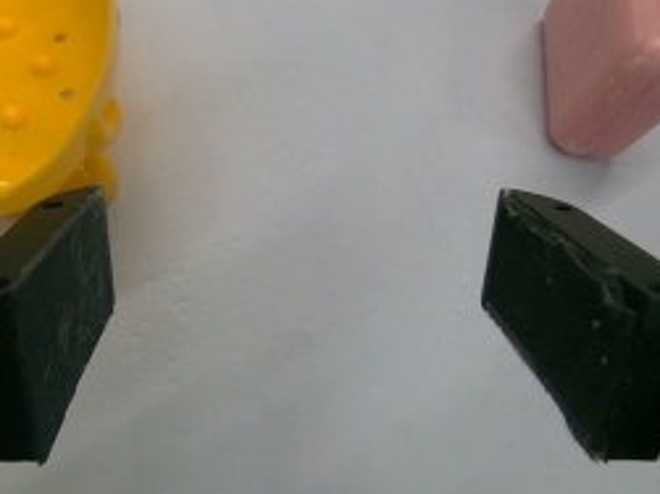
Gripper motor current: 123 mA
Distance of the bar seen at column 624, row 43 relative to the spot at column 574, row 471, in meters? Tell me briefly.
Straight line: 0.133 m.
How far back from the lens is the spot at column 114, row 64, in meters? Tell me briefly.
Looks like 0.147 m.
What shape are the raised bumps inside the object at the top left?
The raised bumps are rounded, like little domes.
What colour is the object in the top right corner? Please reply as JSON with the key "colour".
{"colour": "pink"}
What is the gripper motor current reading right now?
123 mA
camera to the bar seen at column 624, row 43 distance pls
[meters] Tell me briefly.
Roughly 0.190 m from the viewpoint.
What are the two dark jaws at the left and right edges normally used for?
Gripping and holding objects
